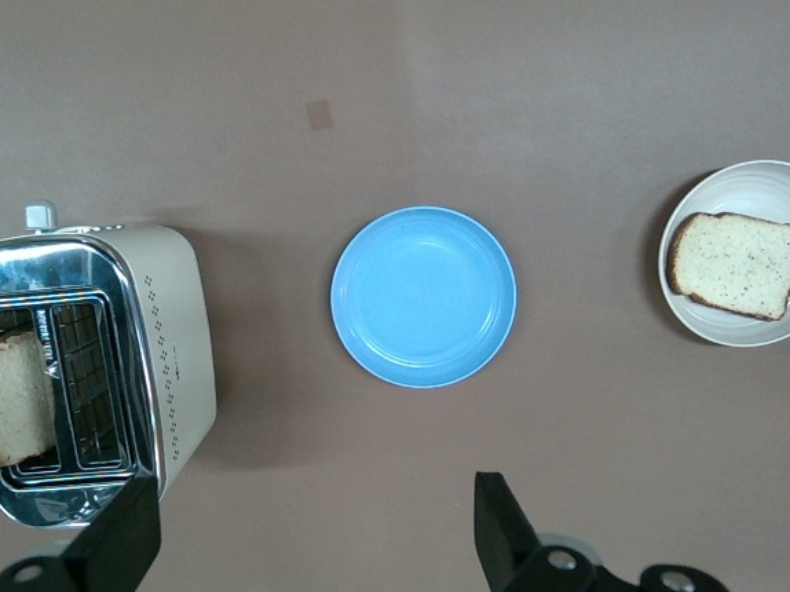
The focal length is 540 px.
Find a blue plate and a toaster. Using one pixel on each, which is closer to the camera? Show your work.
Blue plate: at (424, 291), depth ≈ 58.7 cm
Toaster: at (109, 296), depth ≈ 41.7 cm
Compare the depths: 41.7 < 58.7
Closer: toaster
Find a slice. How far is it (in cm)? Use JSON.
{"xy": [2, 393], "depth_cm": 40.6}
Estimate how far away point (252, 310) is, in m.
0.604
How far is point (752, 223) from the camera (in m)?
0.565
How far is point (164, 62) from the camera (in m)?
0.565
